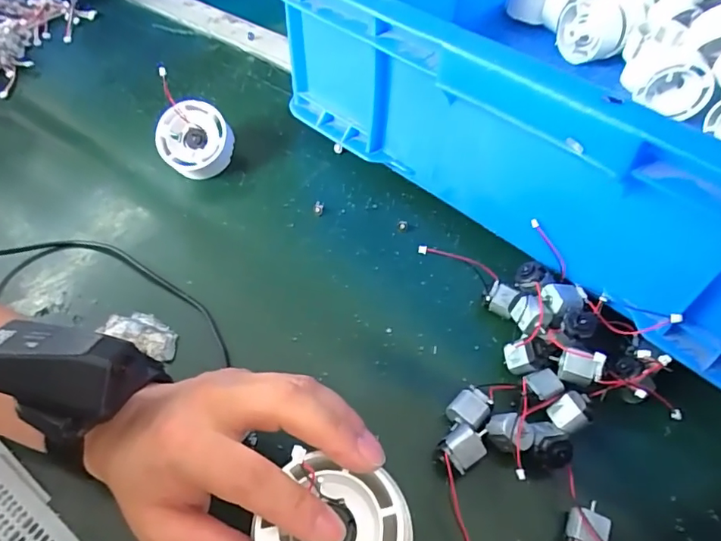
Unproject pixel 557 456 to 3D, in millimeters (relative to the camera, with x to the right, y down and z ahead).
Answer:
(100, 95, 263)

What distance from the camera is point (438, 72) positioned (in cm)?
27.3

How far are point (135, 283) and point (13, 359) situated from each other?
0.478ft

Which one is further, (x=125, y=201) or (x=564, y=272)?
(x=125, y=201)

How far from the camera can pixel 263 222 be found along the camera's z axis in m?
0.38

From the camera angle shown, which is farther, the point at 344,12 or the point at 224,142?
the point at 224,142

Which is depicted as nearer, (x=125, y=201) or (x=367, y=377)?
(x=367, y=377)

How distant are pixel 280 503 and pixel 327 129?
0.29 m

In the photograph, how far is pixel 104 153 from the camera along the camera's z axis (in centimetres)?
42.6

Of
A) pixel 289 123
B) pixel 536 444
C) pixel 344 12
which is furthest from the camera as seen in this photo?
pixel 289 123

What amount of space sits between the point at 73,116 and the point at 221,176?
0.577 feet

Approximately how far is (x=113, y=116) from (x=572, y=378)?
43.0 centimetres

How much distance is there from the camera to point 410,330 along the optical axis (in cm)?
32.5

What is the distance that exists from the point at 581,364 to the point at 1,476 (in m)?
0.32

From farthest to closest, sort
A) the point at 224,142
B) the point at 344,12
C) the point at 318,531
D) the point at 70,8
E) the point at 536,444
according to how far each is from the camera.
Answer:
the point at 70,8 → the point at 224,142 → the point at 344,12 → the point at 536,444 → the point at 318,531

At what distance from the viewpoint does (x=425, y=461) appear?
0.29m

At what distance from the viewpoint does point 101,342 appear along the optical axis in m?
0.21

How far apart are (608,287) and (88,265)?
13.40 inches

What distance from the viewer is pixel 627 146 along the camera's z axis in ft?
0.74

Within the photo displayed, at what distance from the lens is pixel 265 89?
462 mm

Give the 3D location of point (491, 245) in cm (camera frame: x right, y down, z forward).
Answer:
(9.0, -1.7, 35.0)

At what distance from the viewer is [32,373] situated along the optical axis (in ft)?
0.66

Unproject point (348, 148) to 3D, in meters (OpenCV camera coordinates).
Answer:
(-0.009, -0.092, 0.382)
